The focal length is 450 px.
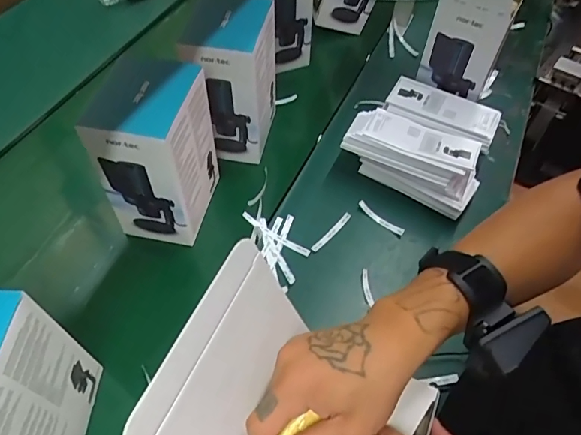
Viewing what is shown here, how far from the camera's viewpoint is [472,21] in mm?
689

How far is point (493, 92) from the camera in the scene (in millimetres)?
952

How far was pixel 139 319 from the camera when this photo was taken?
729 mm

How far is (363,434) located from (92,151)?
46.3cm

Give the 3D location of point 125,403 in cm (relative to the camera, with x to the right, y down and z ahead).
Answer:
(-23.9, 26.9, 65.3)

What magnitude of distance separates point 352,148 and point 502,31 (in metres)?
0.295

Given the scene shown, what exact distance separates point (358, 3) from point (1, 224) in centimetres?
98.8

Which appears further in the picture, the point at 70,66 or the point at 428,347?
the point at 70,66

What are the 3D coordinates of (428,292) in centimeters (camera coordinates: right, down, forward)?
(10.1, 5.5, 32.9)

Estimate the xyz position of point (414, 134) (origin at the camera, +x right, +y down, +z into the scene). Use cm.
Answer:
(20.7, -13.8, 75.2)

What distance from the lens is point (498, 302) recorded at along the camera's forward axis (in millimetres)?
333

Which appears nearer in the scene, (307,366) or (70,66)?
(307,366)

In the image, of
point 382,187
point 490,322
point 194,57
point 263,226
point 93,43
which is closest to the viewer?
point 490,322

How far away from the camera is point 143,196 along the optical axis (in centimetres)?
63.1

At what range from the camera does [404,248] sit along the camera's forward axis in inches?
28.59

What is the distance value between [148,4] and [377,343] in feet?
3.749

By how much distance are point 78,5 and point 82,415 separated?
3.109ft

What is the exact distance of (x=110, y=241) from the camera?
0.716 meters

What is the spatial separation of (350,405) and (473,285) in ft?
0.405

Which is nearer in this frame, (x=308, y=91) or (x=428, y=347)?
(x=428, y=347)

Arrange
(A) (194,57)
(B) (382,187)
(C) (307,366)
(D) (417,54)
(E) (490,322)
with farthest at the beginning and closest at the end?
1. (D) (417,54)
2. (B) (382,187)
3. (A) (194,57)
4. (E) (490,322)
5. (C) (307,366)

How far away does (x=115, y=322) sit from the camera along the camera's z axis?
2.357 feet

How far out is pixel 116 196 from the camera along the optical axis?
644 mm
